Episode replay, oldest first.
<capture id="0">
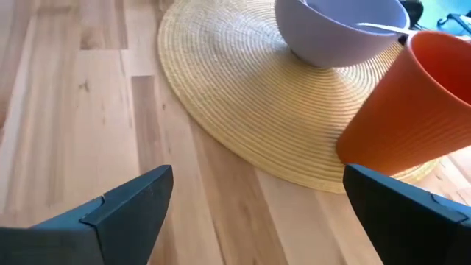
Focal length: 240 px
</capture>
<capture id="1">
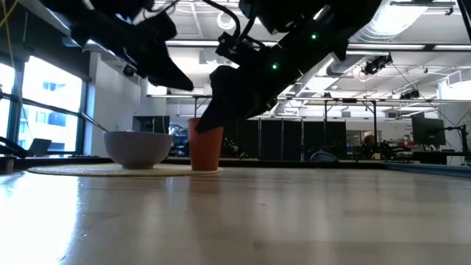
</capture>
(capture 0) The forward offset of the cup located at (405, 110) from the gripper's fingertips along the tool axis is 5.5 cm.
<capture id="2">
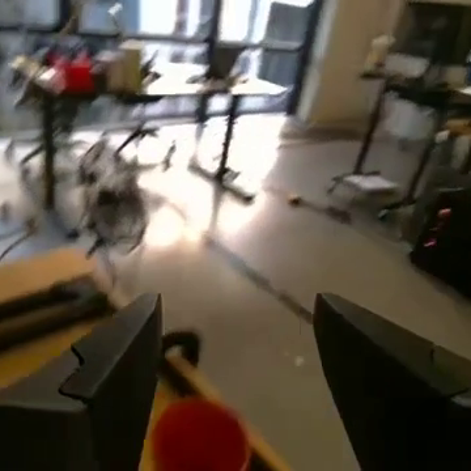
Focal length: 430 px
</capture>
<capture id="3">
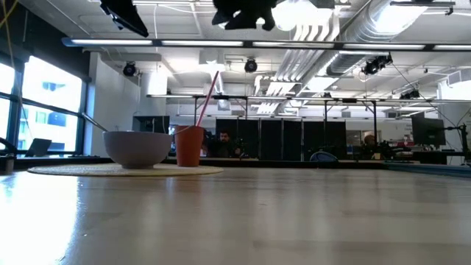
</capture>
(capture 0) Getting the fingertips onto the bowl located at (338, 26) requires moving 7.8 cm to the right, 7.1 cm up and 13.9 cm forward.
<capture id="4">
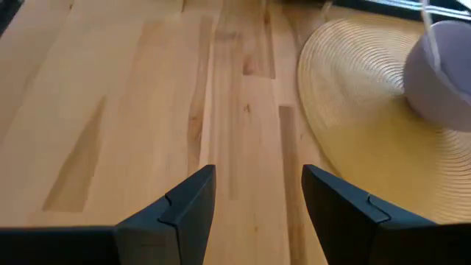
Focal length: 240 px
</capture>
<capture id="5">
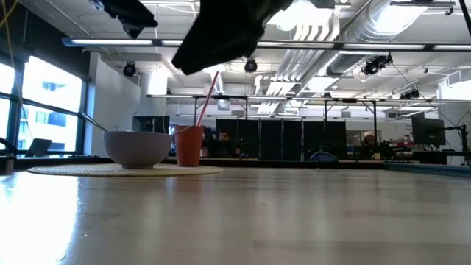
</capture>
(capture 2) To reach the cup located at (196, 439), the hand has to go left.
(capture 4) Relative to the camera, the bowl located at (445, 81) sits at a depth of 24.9 cm.
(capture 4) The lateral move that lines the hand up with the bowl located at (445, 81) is 20.5 cm to the right.
